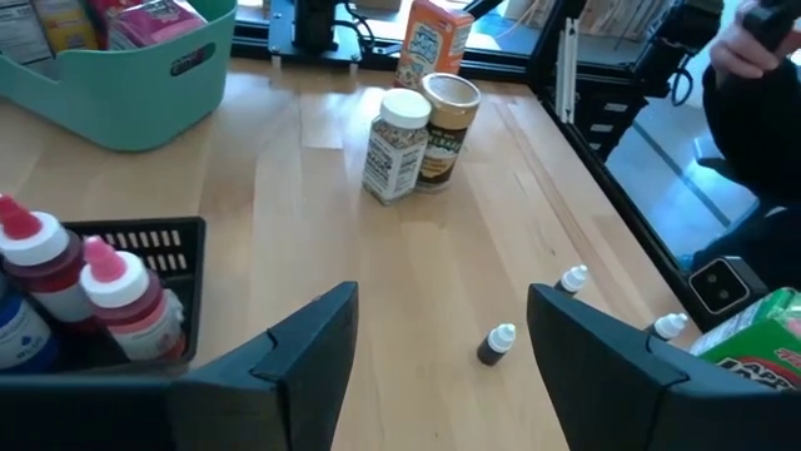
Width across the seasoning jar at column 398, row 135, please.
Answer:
Maybe 5.4 centimetres.
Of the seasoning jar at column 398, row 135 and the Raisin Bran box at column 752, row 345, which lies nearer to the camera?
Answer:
Going with the Raisin Bran box.
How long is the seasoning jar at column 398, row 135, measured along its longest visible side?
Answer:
About 11.5 centimetres.
